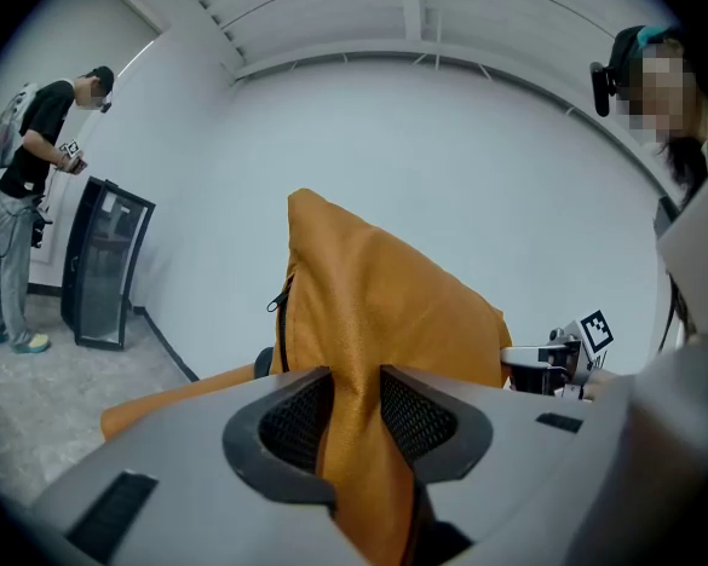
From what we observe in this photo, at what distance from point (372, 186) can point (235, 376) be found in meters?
0.960

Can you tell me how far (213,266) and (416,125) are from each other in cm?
142.7

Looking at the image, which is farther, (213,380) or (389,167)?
(389,167)

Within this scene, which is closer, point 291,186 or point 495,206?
point 495,206

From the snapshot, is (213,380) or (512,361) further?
(213,380)

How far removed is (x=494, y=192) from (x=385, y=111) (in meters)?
0.757

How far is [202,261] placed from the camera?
0.985 m

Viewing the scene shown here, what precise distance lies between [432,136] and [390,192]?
16.85 inches

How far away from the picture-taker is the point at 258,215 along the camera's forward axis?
35.73 inches

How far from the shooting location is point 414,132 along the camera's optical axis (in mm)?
765

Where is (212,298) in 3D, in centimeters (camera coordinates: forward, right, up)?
(93.6, -84.5, -9.7)

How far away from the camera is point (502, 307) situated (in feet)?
2.036

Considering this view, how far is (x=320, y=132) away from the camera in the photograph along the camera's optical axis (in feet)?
2.906

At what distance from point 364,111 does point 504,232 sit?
1012 millimetres

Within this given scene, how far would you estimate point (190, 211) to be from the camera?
1082mm

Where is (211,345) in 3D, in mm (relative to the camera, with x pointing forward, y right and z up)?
(914, -857, -383)

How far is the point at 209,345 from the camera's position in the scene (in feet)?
3.009

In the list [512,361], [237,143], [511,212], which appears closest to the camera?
[512,361]

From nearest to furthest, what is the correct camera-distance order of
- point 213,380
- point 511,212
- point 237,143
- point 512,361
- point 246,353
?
point 512,361 → point 213,380 → point 511,212 → point 246,353 → point 237,143

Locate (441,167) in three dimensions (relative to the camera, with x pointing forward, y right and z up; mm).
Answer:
(725, 412, 544)

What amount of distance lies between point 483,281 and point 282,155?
125.2 cm

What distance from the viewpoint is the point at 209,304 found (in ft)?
3.075

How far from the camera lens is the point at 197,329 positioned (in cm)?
95.3
